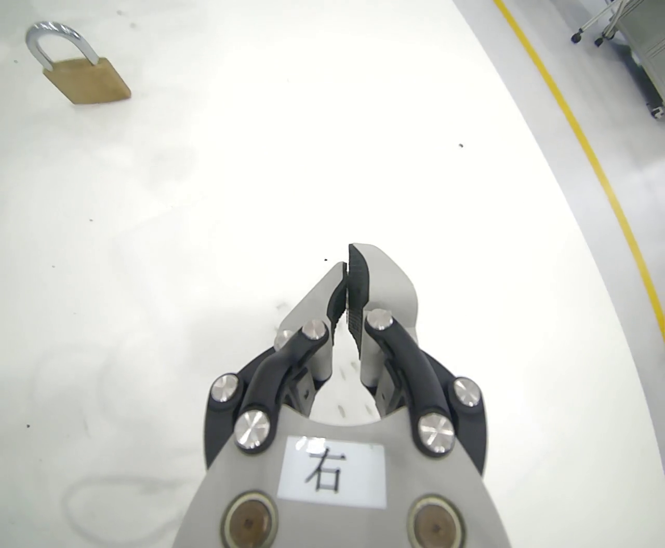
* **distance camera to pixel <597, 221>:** 1.210 metres.
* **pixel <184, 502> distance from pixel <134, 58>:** 0.339 metres.
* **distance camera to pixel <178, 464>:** 0.142 metres.
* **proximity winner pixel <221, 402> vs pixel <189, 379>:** Pixel <221, 402>.
